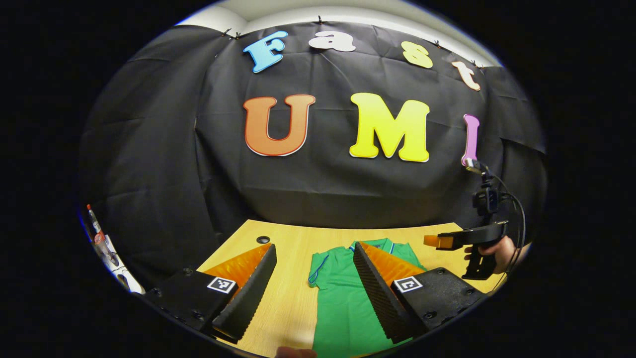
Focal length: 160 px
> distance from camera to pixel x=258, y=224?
65.6 centimetres, roughly.
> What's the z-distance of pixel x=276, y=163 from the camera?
It's about 61.2 centimetres away.
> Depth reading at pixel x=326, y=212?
Pixel x=326, y=212 sits about 64.1 centimetres away.
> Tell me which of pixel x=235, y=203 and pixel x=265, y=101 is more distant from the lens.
Pixel x=235, y=203, it's more distant.
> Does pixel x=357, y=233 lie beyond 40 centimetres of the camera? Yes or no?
yes
